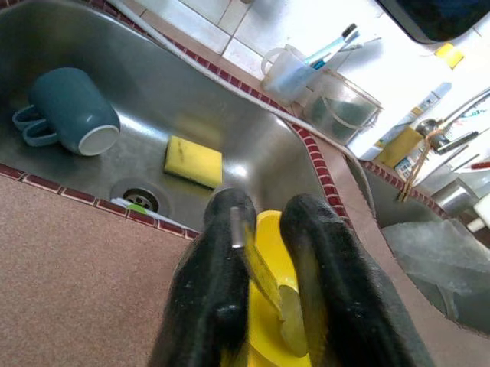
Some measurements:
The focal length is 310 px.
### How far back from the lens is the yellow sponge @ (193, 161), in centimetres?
50.7 centimetres

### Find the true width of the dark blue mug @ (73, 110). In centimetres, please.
10.5 centimetres

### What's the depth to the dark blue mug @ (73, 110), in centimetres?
37.6 centimetres

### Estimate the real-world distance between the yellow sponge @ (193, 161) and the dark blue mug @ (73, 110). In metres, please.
0.189 metres

